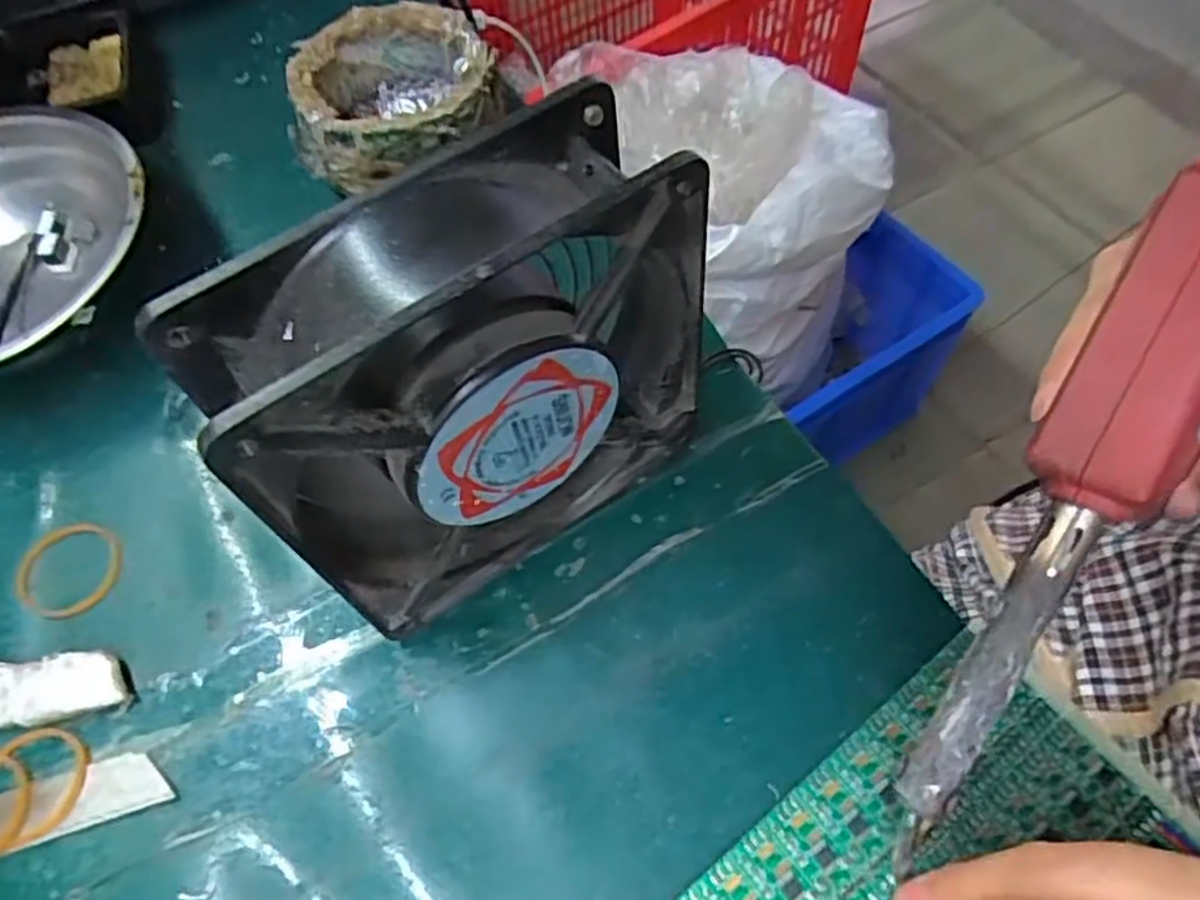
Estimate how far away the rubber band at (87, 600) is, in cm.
25.9
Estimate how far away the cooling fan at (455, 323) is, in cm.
21.0
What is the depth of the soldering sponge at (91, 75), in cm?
35.8
